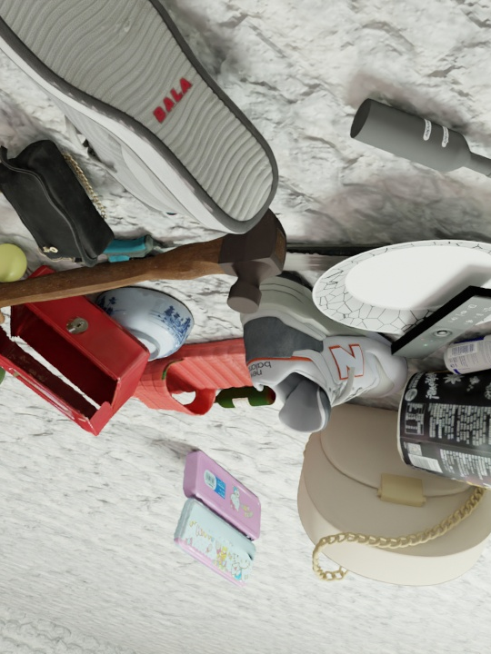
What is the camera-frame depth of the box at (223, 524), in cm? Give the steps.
Edges: (191, 451), (242, 583)
Physical size across the line of sight ≈ 21.4 cm
Apparent size = sqrt((242 - 191)^2 + (583 - 451)^2) = 142 px
Focal length ≈ 830 px
Depth = focal length * physical size / apparent size = 830 * 21.4 / 142 = 125.1 cm
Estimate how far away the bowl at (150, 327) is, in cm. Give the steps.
Edges: (109, 290), (171, 354)
Physical size across the line of sight ≈ 9.8 cm
Apparent size = sqrt((171 - 109)^2 + (354 - 290)^2) = 89 px
Depth = focal length * physical size / apparent size = 830 * 9.8 / 89 = 91.4 cm
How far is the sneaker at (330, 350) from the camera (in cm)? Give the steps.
Edges: (261, 286), (400, 387)
Physical size across the line of sight ≈ 17.3 cm
Apparent size = sqrt((400 - 261)^2 + (387 - 286)^2) = 172 px
Depth = focal length * physical size / apparent size = 830 * 17.3 / 172 = 83.5 cm
